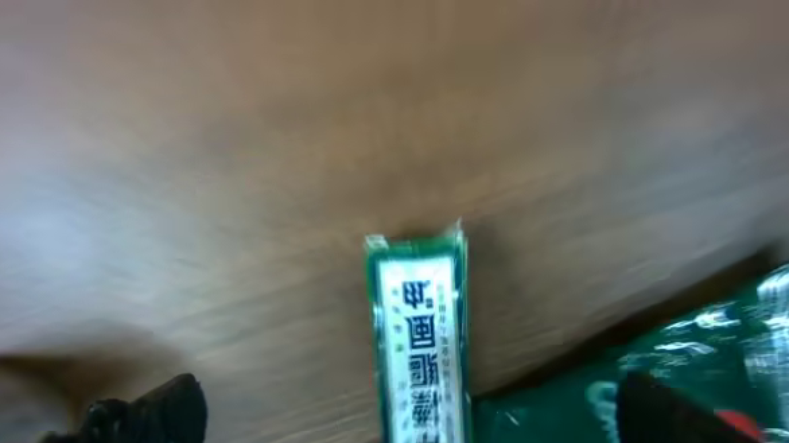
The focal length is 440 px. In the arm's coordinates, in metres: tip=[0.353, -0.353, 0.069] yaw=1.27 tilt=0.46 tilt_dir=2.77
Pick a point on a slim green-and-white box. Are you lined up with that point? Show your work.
Slim green-and-white box: at (415, 335)
Going straight down, the gripper lands at: (405, 352)
Error right in the image ≈ 0.004 m
Error up in the image ≈ 0.005 m
Image right, in the arm's axes = (cos(yaw), sin(yaw)) = (cos(1.27), sin(1.27)) = (0.296, 0.955)
Image up, in the arm's axes = (-sin(yaw), cos(yaw)) = (-0.955, 0.296)
Move = error right * image right + error up * image up = 0.004 * (0.296, 0.955) + 0.005 * (-0.955, 0.296) = (-0.004, 0.005) m
New position = tip + move = (0.353, -0.353) + (-0.004, 0.005) = (0.349, -0.348) m
Distance to move = sqrt((-0.004)^2 + 0.005^2) = 0.006 m
Lined up (within 0.02 m)? 0.006 < 0.02, so yes
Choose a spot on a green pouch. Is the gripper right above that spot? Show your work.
Green pouch: at (735, 364)
Going straight down, the gripper lands at: (405, 352)
Error right in the image ≈ 0.129 m
Error up in the image ≈ -0.012 m
Image right, in the arm's axes = (cos(yaw), sin(yaw)) = (cos(1.27), sin(1.27)) = (0.296, 0.955)
Image up, in the arm's axes = (-sin(yaw), cos(yaw)) = (-0.955, 0.296)
Move = error right * image right + error up * image up = 0.129 * (0.296, 0.955) + (-0.012) * (-0.955, 0.296) = (0.050, 0.120) m
New position = tip + move = (0.353, -0.353) + (0.050, 0.120) = (0.403, -0.233) m
Distance to move = sqrt(0.050^2 + 0.120^2) = 0.130 m
Lined up (within 0.02 m)? 0.130 >= 0.02, so no
